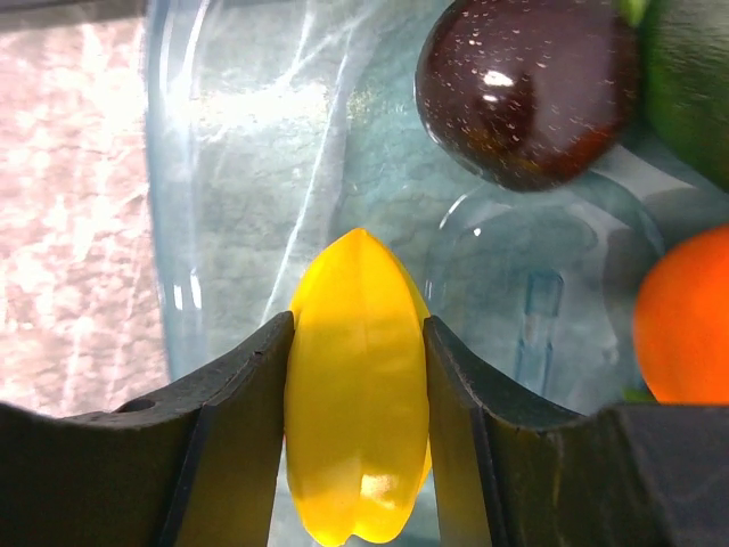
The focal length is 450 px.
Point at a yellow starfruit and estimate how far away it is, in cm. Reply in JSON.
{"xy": [355, 413], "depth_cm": 12.2}
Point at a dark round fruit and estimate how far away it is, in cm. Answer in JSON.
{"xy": [527, 82], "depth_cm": 11.9}
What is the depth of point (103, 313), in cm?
25.6
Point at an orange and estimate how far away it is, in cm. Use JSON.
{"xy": [681, 307], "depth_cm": 13.2}
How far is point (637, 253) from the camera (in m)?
0.180
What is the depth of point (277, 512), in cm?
27.2
